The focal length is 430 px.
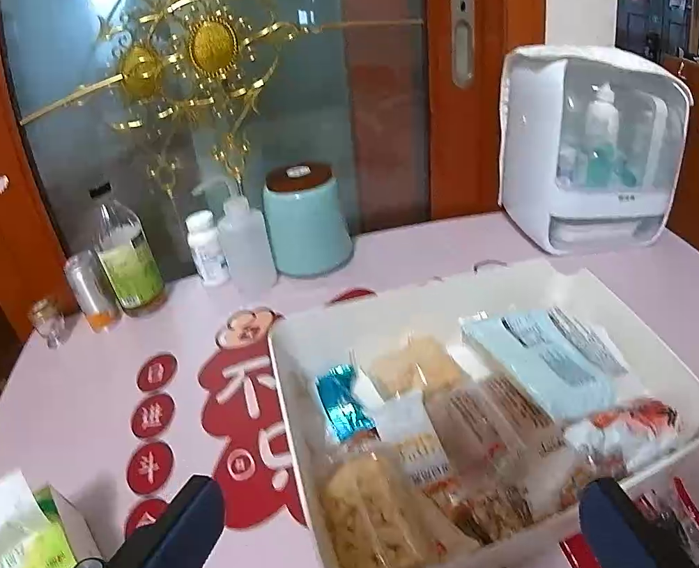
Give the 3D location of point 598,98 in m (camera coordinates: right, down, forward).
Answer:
(0.329, -0.274, 0.483)

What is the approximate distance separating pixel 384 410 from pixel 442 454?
0.060m

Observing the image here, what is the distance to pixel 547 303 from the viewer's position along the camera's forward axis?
0.436 metres

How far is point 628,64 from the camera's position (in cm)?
43.3

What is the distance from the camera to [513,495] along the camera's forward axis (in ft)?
0.822

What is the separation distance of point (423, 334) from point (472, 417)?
0.121 meters

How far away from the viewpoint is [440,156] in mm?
651

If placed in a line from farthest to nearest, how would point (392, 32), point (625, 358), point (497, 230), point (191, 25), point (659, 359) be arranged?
point (497, 230) > point (392, 32) > point (191, 25) > point (625, 358) > point (659, 359)

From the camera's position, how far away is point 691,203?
5.235 ft

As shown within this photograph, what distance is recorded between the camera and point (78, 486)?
339mm

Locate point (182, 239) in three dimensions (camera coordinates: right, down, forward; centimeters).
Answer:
(-26.4, -7.8, 64.3)

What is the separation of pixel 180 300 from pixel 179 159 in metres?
0.207

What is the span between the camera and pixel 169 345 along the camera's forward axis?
504mm

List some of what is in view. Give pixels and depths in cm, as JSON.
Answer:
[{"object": "white cabinet", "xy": [596, 152], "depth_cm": 50.1}, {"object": "teal canister", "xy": [305, 221], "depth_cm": 53.7}, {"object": "pale blue pack", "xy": [532, 350], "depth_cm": 34.3}, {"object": "back stand bottles", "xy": [124, 259], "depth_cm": 51.0}]

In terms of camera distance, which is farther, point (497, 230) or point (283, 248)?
point (497, 230)

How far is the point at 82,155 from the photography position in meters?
0.526

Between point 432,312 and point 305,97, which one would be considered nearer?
point 432,312

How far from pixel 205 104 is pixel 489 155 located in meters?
0.440
